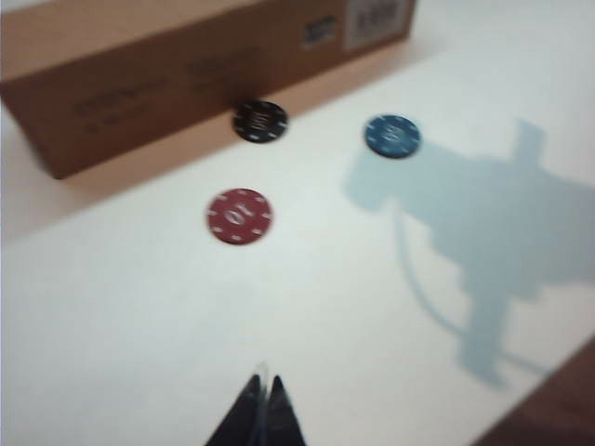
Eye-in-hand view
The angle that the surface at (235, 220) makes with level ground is 0 deg.
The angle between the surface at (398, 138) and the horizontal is 1 deg.
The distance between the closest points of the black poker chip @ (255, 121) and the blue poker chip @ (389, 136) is 2.1 inches.
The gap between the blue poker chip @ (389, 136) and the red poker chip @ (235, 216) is 3.2 inches.
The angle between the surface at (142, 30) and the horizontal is 3 deg.
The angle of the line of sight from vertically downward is 34 deg.
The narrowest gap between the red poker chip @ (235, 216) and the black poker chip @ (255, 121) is 1.7 inches.
